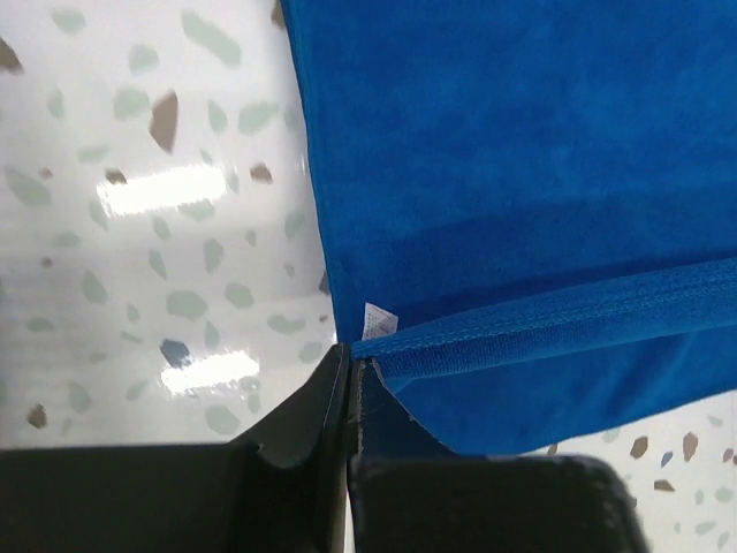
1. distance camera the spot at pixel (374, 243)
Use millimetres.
229 millimetres.
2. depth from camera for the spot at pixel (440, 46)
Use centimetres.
22.3 centimetres.
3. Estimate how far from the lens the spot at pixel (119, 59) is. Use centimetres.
20.6 centimetres.
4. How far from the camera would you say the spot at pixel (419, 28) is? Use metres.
0.220 metres.
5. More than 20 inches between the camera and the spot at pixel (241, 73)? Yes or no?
No.
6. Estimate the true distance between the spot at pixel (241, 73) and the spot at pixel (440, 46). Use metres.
0.099 metres.
